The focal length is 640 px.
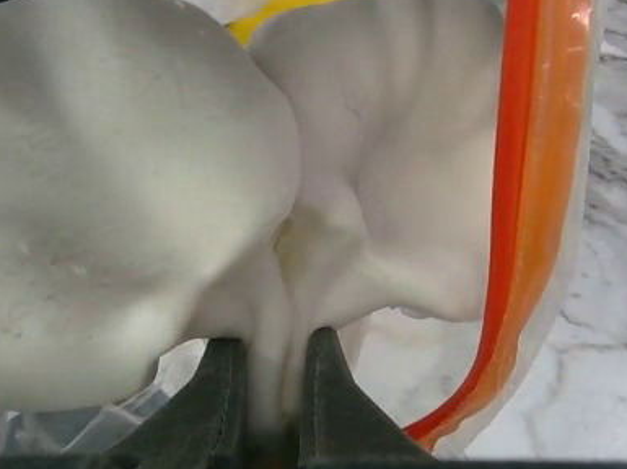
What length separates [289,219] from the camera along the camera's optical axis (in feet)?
0.401

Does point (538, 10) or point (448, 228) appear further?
point (448, 228)

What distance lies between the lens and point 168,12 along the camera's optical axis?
106 millimetres

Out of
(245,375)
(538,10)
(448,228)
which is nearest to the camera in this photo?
(538,10)

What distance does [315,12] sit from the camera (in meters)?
0.127

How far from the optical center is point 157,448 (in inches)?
3.08

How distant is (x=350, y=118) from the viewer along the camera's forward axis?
0.417ft

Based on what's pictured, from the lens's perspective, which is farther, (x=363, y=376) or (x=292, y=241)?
(x=363, y=376)

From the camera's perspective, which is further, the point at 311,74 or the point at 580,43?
the point at 311,74

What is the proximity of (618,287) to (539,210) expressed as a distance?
21.9cm

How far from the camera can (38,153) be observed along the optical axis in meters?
0.104

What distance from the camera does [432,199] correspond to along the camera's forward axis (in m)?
0.134

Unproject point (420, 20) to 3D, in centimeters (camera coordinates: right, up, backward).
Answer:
(2.2, 4.4, -13.3)

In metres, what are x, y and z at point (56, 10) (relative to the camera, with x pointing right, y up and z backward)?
(-0.041, 0.036, -0.103)

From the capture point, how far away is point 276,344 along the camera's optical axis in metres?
0.121

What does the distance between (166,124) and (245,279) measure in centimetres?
3.1

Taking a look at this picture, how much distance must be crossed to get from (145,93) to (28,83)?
1.9cm

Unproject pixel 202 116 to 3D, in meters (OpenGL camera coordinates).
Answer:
(-0.018, 0.019, -0.106)

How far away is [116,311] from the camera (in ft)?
0.357

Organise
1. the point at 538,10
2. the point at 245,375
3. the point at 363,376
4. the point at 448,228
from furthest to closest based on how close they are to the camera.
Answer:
the point at 363,376 > the point at 448,228 > the point at 245,375 > the point at 538,10

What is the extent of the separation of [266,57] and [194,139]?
0.086 feet

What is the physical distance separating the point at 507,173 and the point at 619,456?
258mm
